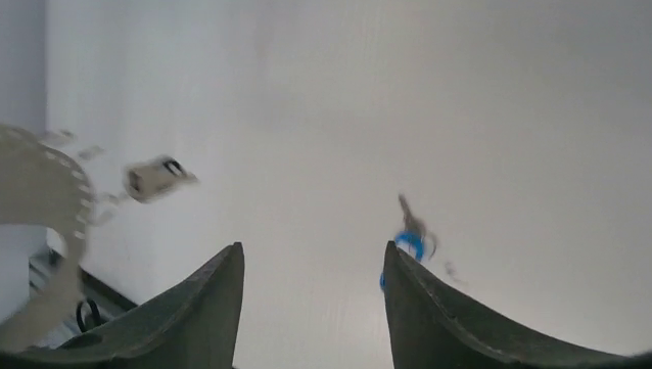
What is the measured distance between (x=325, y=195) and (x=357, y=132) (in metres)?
0.052

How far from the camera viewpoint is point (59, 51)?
0.574 meters

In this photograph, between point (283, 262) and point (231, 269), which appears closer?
point (231, 269)

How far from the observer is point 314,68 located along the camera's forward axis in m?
0.323

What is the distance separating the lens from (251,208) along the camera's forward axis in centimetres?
37.1

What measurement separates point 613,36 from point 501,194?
3.65 inches

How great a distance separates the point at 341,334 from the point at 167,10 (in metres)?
0.338

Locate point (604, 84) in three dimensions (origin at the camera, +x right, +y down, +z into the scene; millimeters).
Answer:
(136, -49, 218)

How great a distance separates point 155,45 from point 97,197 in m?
0.214

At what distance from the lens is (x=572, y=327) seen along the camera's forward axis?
23.0cm

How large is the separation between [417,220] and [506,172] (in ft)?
0.201

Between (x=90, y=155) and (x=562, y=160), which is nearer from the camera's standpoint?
(x=562, y=160)

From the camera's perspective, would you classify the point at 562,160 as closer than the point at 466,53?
Yes

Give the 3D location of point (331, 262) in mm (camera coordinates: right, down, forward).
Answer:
(4, 58, 324)

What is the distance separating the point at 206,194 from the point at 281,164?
9.9 cm

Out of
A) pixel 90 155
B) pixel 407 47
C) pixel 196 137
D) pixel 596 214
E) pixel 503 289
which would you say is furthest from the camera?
pixel 90 155

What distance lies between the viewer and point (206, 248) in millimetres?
412

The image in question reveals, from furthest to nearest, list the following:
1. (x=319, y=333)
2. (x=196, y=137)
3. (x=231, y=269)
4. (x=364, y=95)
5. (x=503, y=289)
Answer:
(x=196, y=137) > (x=319, y=333) > (x=364, y=95) > (x=503, y=289) > (x=231, y=269)

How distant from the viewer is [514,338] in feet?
0.246

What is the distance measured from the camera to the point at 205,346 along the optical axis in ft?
0.313

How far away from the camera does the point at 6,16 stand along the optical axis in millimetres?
612

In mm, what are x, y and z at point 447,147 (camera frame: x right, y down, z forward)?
(72, -22, 267)

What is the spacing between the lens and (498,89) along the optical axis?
248 millimetres
